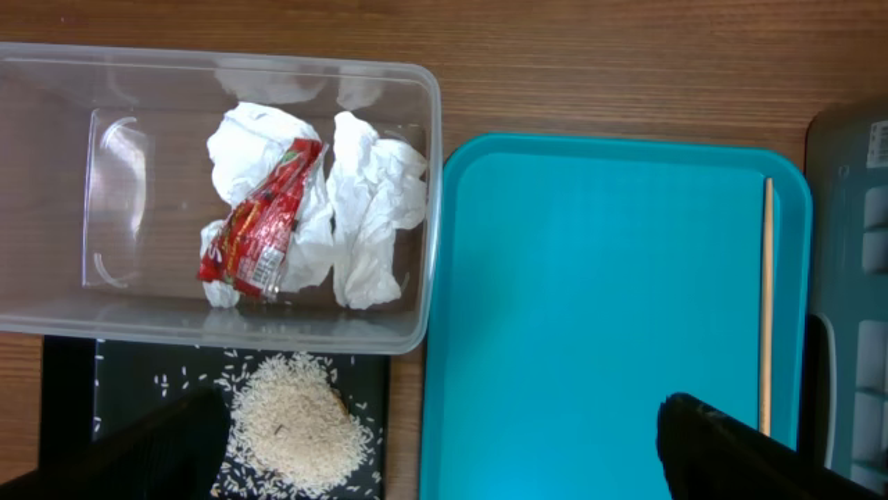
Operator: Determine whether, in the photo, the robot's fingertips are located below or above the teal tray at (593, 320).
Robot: below
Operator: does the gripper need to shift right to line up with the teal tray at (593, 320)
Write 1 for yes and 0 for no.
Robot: 1
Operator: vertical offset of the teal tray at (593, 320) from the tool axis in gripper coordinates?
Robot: 14.6 centimeters down
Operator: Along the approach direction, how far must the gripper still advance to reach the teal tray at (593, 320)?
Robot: ~24.4 centimeters
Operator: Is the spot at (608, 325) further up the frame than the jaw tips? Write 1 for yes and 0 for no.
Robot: 1
